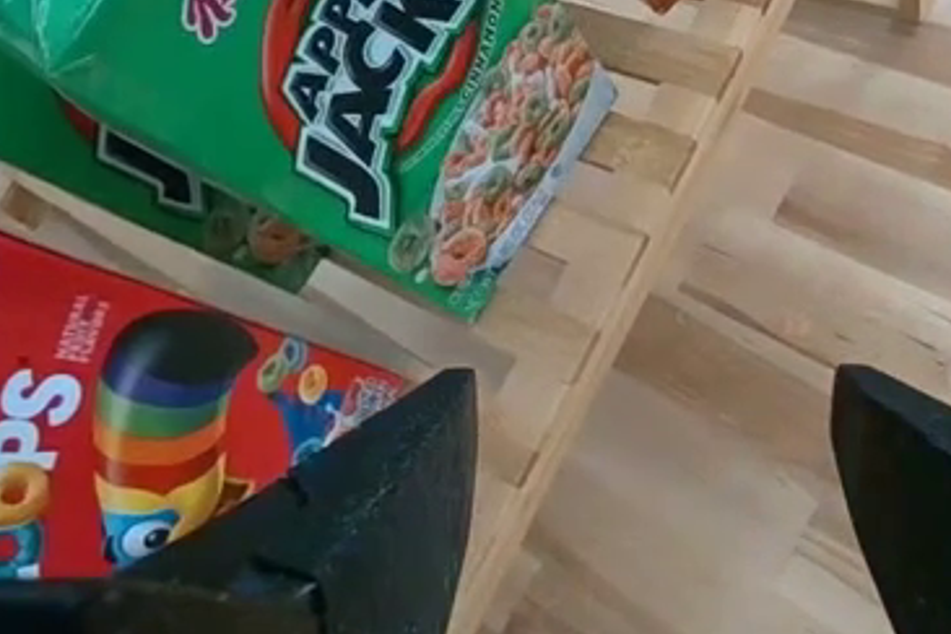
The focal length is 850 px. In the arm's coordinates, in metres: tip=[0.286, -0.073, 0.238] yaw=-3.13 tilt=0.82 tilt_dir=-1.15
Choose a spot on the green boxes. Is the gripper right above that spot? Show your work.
Green boxes: at (339, 48)
Spot straight below the gripper: (870, 526)
Offset right in the picture ≈ -0.057 m
Offset up in the picture ≈ 0.067 m
Picture right, in the arm's axes = (cos(yaw), sin(yaw)) = (cos(-3.13), sin(-3.13)) = (-1.000, -0.012)
Picture up, in the arm's axes = (-sin(yaw), cos(yaw)) = (0.012, -1.000)
Move = offset right × picture right + offset up × picture up = -0.057 × (-1.000, -0.012) + 0.067 × (0.012, -1.000) = (0.058, -0.066) m
Target = tip + move = (0.286, -0.073) + (0.058, -0.066) = (0.344, -0.139) m
Length of the move = √(0.058² + (-0.066)²) = 0.088 m
Lined up (within 0.02 m)? 0.088 ≥ 0.02, so no
